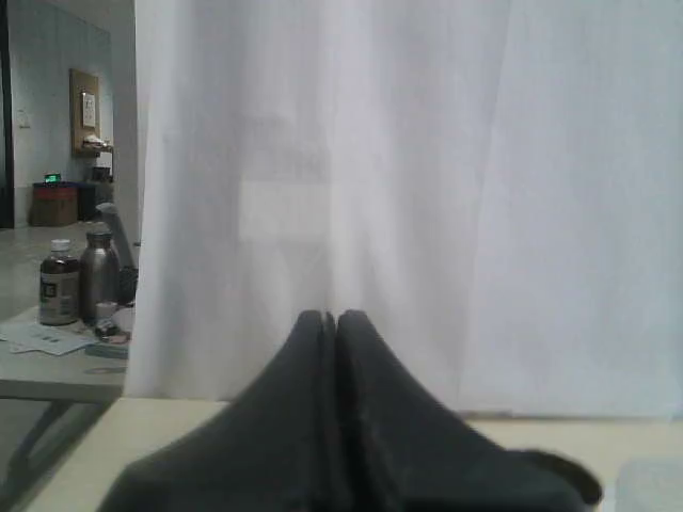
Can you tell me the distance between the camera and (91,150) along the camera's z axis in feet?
15.587

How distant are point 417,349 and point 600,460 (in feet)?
0.784

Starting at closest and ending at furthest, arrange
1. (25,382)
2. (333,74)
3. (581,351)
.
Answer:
(333,74), (581,351), (25,382)

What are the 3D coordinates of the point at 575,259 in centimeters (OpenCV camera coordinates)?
(30.5, 3.5, 68.2)

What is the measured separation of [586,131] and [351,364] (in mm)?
662

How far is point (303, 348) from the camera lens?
9.5cm

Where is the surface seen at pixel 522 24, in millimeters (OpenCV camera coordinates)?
(220, -251, 637)

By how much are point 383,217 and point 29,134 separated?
15.959ft

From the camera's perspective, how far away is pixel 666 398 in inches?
28.15

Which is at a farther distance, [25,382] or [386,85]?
[25,382]

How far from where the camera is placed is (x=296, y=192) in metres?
0.657

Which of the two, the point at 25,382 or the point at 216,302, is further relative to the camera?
the point at 25,382

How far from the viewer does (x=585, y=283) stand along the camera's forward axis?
685mm

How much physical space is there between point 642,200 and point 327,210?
398 millimetres

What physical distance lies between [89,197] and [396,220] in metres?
4.759

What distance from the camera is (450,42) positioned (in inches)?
25.16

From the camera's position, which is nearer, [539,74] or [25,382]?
[539,74]

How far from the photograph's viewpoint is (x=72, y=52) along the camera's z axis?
455.0cm

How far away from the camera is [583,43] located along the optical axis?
2.103 ft

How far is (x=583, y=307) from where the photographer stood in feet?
2.260

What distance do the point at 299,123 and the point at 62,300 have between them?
2.126ft

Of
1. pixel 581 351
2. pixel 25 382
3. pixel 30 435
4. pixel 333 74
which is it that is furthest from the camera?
pixel 30 435

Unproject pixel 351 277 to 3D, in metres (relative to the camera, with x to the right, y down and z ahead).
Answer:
(0.016, 0.059, 0.672)
